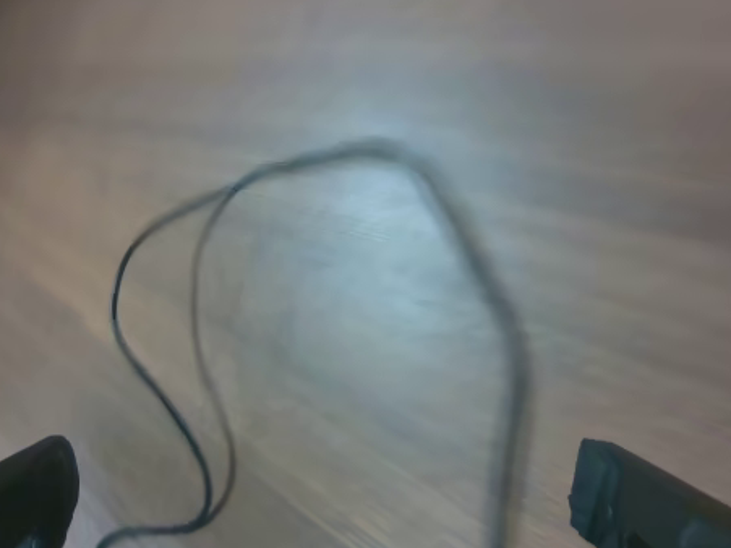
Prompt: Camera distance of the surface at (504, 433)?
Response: 189 mm

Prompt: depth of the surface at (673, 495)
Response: 75 mm

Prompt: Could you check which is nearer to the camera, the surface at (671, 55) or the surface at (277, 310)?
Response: the surface at (671, 55)

